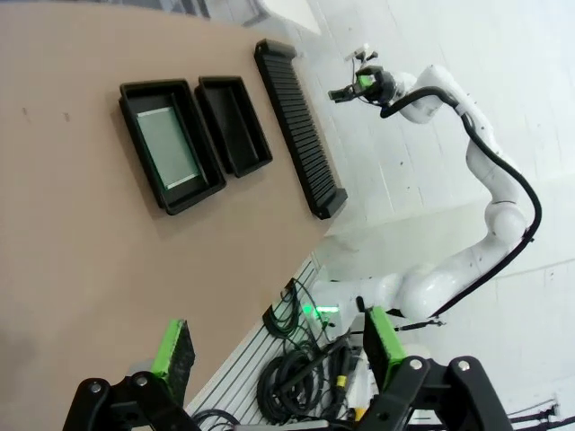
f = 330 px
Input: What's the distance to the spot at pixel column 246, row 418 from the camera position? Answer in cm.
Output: About 65.6cm from the camera.
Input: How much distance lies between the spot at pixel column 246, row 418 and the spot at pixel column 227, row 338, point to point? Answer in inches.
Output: Roughly 12.9in in a straight line.
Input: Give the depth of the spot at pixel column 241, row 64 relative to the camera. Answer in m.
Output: Estimated at 0.671m.
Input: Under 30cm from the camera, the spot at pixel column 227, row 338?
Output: No
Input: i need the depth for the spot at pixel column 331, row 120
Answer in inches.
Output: Looks like 74.9in.
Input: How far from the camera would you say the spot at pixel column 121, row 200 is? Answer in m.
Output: I'd estimate 0.367m.
